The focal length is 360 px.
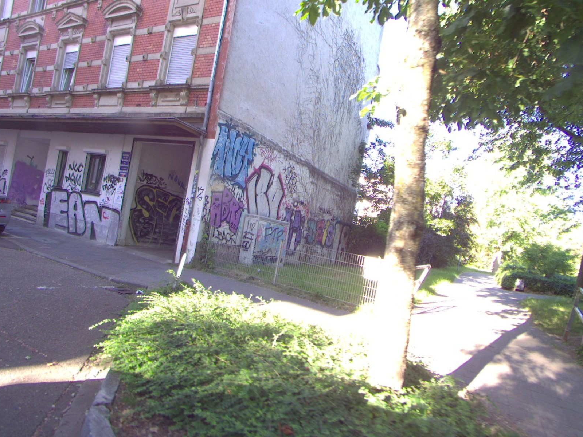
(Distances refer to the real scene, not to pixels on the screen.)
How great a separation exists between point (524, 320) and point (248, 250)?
28.0 feet

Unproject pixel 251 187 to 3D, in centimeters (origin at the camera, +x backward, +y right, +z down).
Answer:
(-1144, -126, -94)

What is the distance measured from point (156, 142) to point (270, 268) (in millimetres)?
4936

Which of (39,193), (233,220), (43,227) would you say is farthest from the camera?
(39,193)

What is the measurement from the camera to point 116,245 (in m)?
11.1

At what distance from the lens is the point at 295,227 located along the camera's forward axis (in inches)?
564

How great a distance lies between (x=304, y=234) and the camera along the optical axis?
49.5ft

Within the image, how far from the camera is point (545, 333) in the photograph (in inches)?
359

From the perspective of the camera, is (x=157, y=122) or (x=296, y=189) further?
(x=296, y=189)

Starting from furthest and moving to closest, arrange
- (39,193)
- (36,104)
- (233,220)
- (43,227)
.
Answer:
(39,193), (36,104), (43,227), (233,220)

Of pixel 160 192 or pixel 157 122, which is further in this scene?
pixel 160 192

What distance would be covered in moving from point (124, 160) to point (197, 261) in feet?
14.2

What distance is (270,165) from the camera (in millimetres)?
12218

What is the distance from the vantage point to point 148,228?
1220cm

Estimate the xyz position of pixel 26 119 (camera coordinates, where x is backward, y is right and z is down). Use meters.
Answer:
(-12.18, -8.87, -3.17)

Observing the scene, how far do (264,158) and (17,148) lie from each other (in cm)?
1078

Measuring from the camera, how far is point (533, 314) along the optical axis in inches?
451

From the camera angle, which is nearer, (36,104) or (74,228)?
(74,228)

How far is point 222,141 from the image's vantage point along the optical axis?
393 inches

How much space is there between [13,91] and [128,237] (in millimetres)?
9307

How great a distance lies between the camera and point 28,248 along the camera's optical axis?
9.33m

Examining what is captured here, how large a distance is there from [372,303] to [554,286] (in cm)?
1844

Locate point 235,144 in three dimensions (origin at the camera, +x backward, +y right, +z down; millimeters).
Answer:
(-10498, -1609, -2078)
